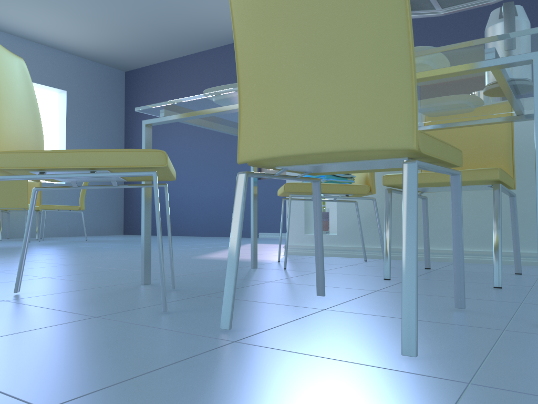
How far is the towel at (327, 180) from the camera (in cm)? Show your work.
Edges: (307, 177), (354, 181)
True size ≈ 22.7 cm
Apparent size = √((354 - 307)² + (181 - 177)²) = 47 px
Focal length ≈ 470 px
Depth = focal length × true size / apparent size = 470 × 22.7 / 47 = 227.0 cm
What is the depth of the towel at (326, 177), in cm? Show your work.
Edges: (305, 175), (354, 178)
True size ≈ 23.7 cm
Apparent size = √((354 - 305)² + (178 - 175)²) = 49 px
Depth = focal length × true size / apparent size = 470 × 23.7 / 49 = 227.3 cm
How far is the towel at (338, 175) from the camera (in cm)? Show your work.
Edges: (303, 176), (354, 176)
True size ≈ 24.6 cm
Apparent size = 354 - 303 = 51 px
Depth = focal length × true size / apparent size = 470 × 24.6 / 51 = 226.7 cm
